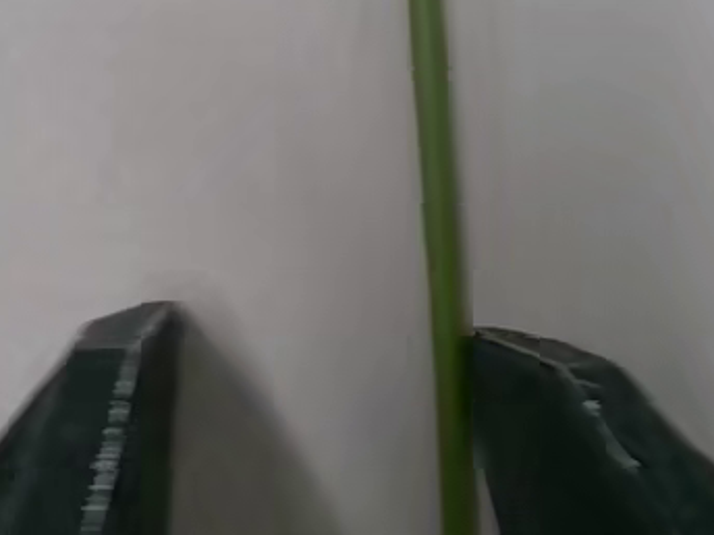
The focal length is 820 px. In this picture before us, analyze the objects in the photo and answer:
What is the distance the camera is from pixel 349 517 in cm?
9.7

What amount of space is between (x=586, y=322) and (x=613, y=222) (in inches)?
0.61

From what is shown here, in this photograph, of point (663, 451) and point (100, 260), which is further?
point (100, 260)

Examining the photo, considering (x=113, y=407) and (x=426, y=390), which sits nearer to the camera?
(x=113, y=407)

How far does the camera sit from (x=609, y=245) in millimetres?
115

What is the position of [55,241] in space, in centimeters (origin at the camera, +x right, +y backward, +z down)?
(-3.9, -10.3, -0.3)

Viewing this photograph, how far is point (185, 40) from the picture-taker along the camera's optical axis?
11.1 cm

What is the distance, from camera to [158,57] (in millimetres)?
110

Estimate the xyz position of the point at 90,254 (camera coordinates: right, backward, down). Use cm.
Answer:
(-3.4, -10.3, -0.2)

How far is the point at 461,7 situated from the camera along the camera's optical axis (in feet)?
0.39

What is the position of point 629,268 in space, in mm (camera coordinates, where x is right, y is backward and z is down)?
(36, -115, 0)

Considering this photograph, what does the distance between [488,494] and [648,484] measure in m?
0.03

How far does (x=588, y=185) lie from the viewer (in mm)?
117

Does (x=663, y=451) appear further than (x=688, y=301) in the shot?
No

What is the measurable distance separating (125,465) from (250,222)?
4.6cm

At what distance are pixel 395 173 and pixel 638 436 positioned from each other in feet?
0.17

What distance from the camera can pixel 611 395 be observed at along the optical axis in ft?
0.25

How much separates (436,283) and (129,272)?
1.55 inches

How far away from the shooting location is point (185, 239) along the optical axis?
10.5cm

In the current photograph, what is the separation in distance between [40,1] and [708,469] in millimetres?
98

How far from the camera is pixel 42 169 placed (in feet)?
0.34
